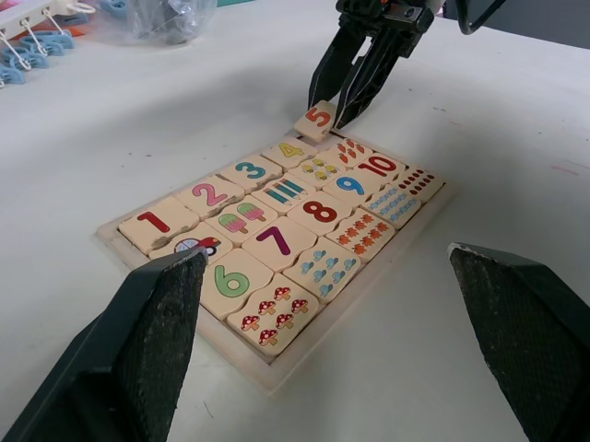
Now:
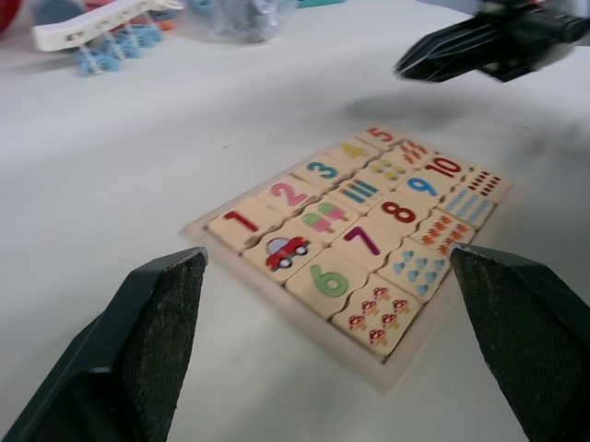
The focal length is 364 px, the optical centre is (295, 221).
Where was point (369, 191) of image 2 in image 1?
[294, 190]
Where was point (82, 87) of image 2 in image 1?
out of view
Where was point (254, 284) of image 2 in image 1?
hidden
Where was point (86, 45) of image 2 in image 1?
out of view
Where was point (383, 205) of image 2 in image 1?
[306, 205]
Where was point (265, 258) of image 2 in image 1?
hidden
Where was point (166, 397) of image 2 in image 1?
on the gripper
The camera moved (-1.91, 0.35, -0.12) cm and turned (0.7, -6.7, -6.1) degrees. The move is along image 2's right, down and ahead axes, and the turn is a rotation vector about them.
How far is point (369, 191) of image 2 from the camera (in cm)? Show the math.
In image 1: (294, 190)
Lens distortion: small
With the camera's turn undone = (294, 190) rotated by (-0.7, 6.7, 6.1) degrees = (340, 197)
Shift in x = 340 - 369 = -29 px
Pixels from centre = 340 - 295 = 45 px
Depth = (focal length · move right - pixels from centre · move ahead) / shift = (364 · (-1.91) - 45 · (-0.12)) / (-29) = (-695.24 - (-5.4)) / (-29) = -689.84 / (-29) = 23.8 cm
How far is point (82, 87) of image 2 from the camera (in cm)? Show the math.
In image 1: out of view, so can't triangulate
Estimated depth ≈ 31.3 cm
